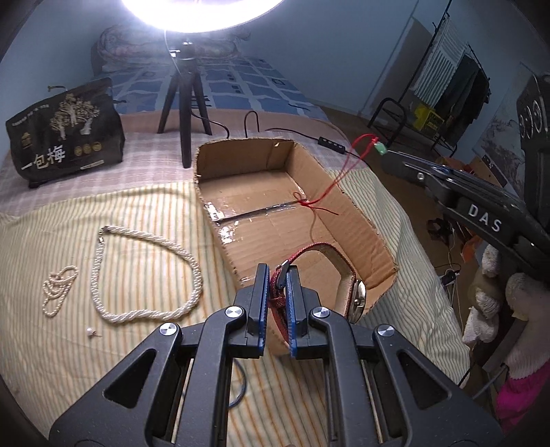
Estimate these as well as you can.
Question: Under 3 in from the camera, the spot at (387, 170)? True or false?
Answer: false

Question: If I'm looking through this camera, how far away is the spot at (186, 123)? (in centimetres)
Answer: 29.2 cm.

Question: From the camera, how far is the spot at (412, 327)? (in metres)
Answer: I'd estimate 0.233 m.

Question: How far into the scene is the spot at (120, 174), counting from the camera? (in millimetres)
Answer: I'd estimate 266 mm.

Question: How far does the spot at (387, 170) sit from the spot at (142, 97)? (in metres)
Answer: Just about 0.641 m.

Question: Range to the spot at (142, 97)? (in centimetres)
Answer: About 45.0 cm from the camera.

